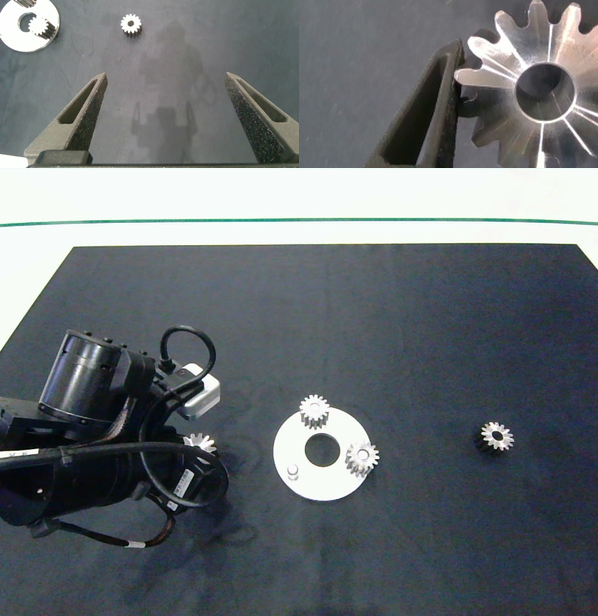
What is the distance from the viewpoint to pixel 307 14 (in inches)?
7.10

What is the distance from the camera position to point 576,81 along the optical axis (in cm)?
9.8

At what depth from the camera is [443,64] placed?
105mm

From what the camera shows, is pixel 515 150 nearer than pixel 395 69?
Yes

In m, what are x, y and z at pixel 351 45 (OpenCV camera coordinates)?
(-0.044, -0.018, 0.180)

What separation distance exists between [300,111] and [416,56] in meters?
0.066

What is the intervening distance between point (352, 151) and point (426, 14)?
0.079 meters

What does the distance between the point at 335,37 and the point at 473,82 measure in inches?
3.95

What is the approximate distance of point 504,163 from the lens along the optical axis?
0.104m

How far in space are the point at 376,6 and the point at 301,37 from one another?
0.130 ft

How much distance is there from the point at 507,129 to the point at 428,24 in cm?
8.0

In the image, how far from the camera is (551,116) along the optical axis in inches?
4.03

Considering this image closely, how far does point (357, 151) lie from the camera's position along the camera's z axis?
195 mm

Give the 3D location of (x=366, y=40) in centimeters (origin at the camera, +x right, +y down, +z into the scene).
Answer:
(-3.7, -2.0, 17.8)

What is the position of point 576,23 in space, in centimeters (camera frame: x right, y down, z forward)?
(3.5, -1.6, 9.7)

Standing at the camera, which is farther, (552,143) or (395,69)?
(395,69)

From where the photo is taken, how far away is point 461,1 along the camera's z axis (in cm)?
16.3

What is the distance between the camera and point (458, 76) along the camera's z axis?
0.333ft

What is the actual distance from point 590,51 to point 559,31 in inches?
0.40

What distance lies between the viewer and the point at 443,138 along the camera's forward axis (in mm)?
87
